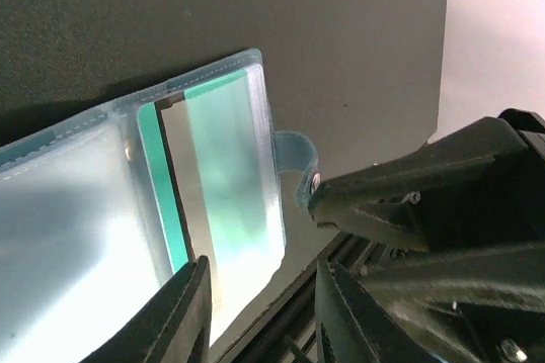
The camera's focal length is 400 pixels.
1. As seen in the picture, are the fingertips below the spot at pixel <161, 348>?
No.
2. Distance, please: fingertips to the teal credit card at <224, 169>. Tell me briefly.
The teal credit card at <224, 169> sits 57 millimeters from the gripper's fingertips.
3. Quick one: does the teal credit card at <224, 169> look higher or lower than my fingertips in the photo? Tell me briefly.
The teal credit card at <224, 169> is higher in the photo.
